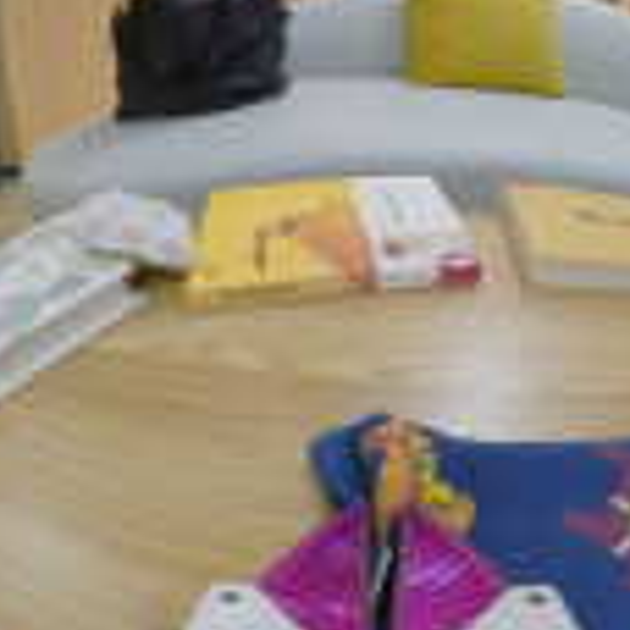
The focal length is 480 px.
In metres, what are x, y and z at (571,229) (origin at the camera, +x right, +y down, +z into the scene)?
(0.199, -0.069, 0.336)

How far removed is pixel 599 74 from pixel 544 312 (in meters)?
1.112

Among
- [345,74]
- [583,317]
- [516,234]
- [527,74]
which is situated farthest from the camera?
[345,74]

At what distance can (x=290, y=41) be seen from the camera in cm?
113.4

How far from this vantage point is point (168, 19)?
734mm

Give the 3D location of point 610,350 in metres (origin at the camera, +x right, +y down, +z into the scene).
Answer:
(0.185, 0.022, 0.264)

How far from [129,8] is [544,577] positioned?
1000mm

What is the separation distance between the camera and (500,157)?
2.284 ft

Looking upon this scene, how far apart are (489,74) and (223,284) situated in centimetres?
99.1

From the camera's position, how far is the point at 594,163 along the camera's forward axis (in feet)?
2.216

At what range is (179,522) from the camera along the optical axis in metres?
0.202

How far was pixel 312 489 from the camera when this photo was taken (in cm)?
21.3

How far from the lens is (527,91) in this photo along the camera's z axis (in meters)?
1.003

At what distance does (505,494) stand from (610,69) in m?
1.281

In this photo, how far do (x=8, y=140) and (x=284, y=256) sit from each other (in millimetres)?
2300

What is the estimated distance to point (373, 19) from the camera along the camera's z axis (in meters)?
1.067

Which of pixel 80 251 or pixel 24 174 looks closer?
pixel 80 251

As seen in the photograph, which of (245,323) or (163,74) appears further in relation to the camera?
(163,74)

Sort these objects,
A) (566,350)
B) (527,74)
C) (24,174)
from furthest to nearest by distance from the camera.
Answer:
(527,74), (24,174), (566,350)

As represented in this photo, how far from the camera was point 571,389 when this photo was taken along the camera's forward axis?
0.244 m

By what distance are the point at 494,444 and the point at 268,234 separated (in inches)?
8.91

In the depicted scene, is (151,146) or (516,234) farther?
(151,146)

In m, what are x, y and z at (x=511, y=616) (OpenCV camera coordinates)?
(0.039, 0.064, 0.081)
